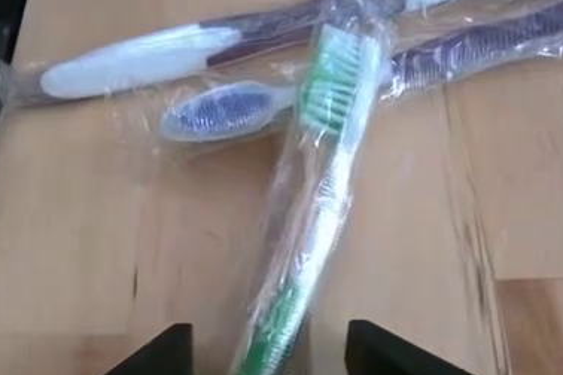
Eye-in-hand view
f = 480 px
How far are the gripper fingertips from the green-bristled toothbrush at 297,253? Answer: 20 mm.
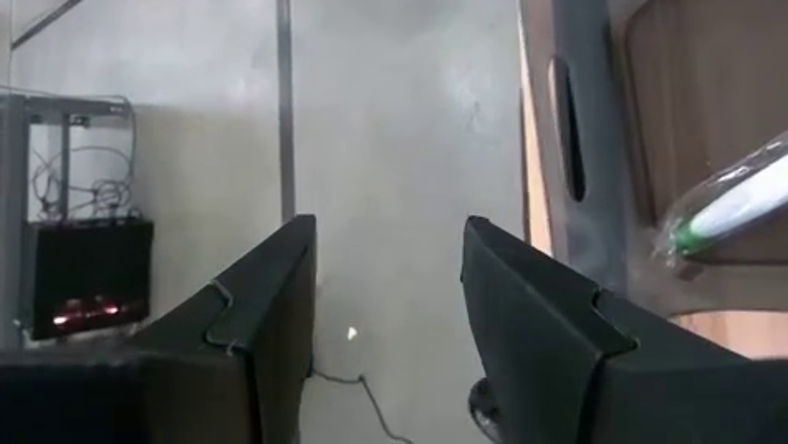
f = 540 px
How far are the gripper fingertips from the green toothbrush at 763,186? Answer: 173 mm.
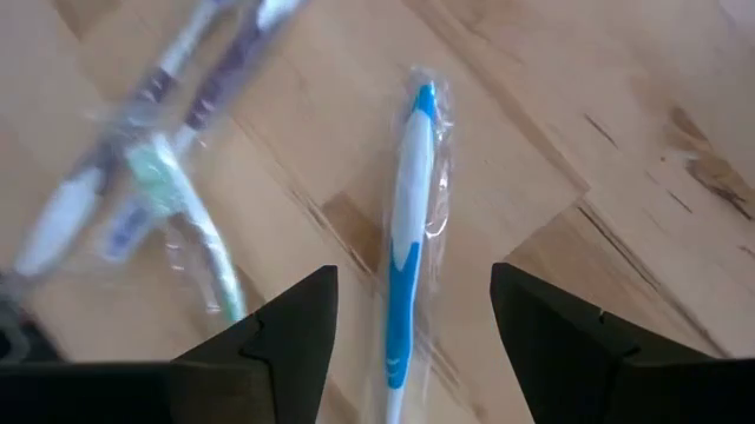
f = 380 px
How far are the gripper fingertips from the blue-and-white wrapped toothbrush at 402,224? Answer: 39 mm.
